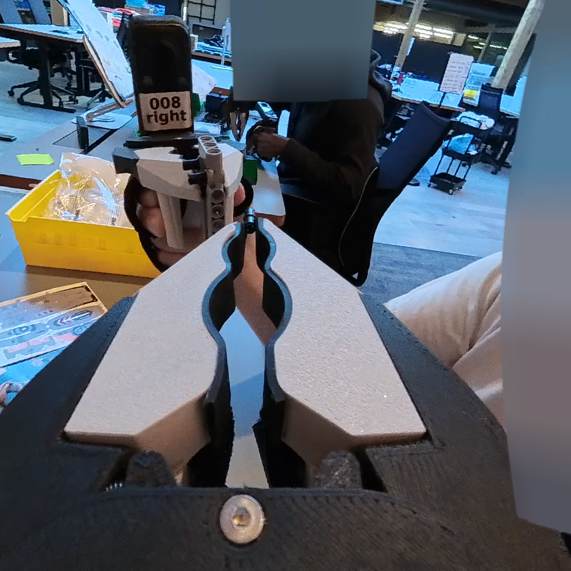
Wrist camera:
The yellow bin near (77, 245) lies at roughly 589 mm from the camera.
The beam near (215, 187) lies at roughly 164 mm from the camera.
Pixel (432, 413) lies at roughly 72 mm from the camera.
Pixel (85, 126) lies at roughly 1043 mm from the camera.
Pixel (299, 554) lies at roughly 50 mm from the camera.
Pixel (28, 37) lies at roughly 3448 mm from the camera.
